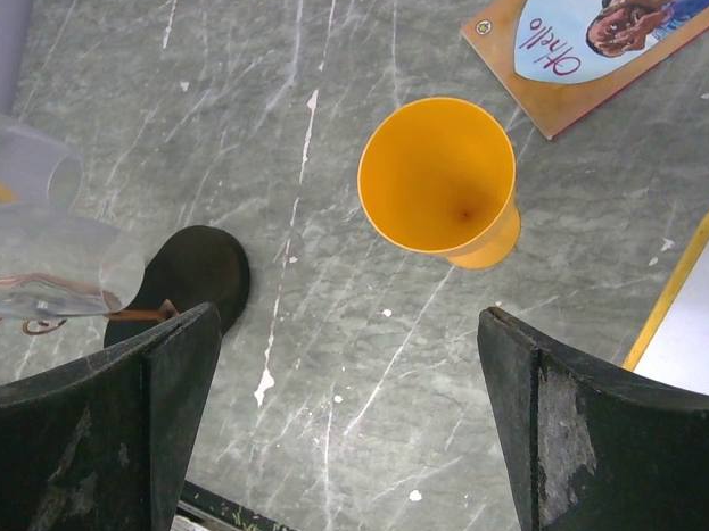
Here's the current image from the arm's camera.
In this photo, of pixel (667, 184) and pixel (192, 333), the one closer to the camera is pixel (192, 333).
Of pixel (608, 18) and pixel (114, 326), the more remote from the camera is pixel (114, 326).
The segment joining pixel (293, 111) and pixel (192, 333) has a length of 38.2cm.
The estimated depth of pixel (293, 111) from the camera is 46.4cm.
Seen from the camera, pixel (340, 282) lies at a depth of 42.8cm.
